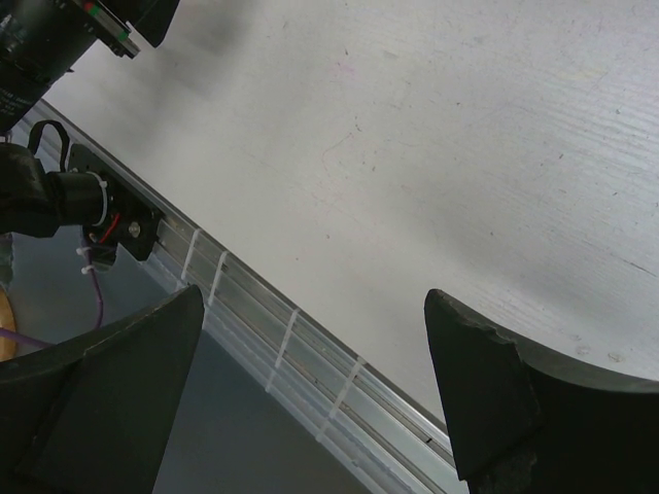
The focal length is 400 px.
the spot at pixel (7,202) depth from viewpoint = 0.38 m
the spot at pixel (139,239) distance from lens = 0.46 m
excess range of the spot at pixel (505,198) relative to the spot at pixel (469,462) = 0.15 m
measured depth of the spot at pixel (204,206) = 0.41 m
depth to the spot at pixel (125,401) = 0.09 m
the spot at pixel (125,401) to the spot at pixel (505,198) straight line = 0.23 m
